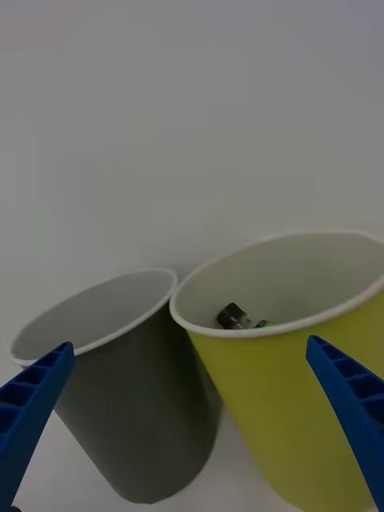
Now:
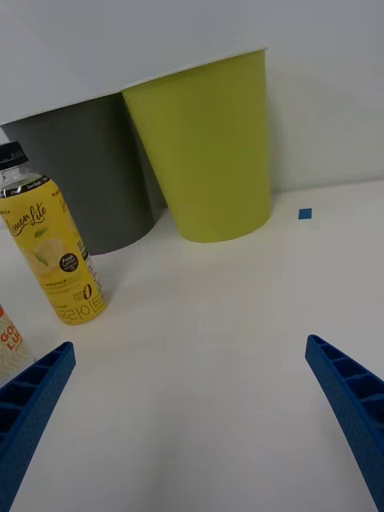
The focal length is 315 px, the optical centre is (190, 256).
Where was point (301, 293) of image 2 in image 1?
out of view
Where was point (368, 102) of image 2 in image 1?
out of view
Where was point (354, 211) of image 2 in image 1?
out of view
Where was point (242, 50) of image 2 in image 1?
[330, 225]
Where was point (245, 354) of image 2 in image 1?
out of view
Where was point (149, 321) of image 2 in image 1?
out of view
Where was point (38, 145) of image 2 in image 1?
[62, 391]
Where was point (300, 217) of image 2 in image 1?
out of view
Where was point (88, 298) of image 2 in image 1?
out of view
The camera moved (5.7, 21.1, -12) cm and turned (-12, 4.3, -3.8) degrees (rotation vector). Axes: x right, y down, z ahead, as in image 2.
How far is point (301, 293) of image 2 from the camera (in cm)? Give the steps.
Match in image 1: out of view, so can't triangulate
Estimated depth ≈ 33.0 cm
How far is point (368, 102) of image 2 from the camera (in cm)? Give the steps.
Match in image 1: out of view, so can't triangulate
Estimated depth ≈ 46.8 cm
